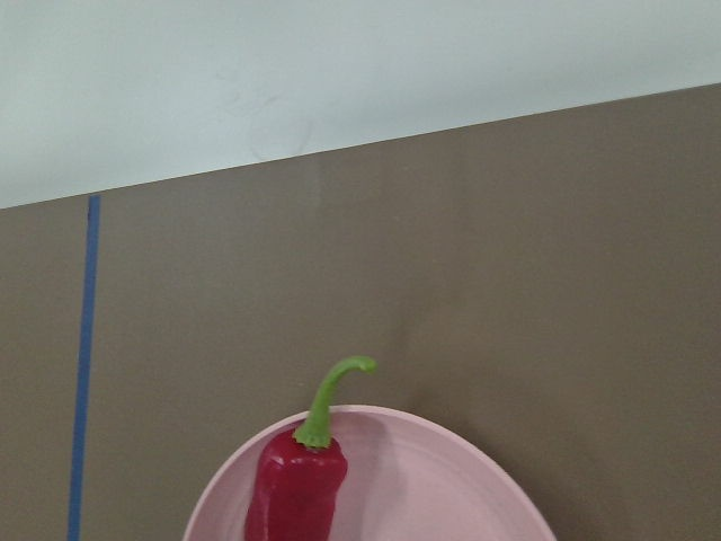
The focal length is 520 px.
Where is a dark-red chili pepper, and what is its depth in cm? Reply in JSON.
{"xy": [301, 470], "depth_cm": 23.7}
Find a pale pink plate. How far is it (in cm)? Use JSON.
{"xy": [419, 484], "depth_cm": 25.5}
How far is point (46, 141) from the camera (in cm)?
53.2
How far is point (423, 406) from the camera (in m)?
0.266
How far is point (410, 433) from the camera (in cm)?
24.9
